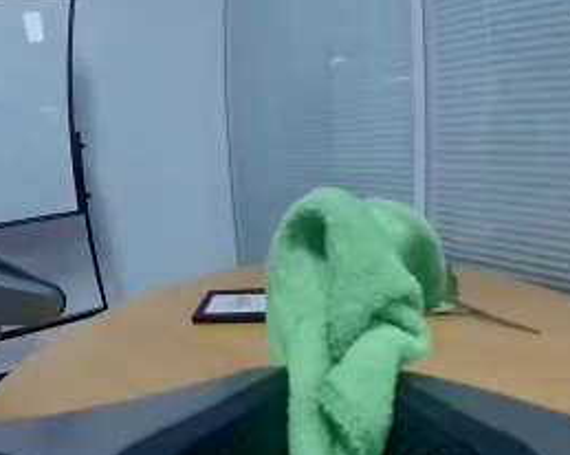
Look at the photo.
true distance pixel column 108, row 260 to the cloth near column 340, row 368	64 in
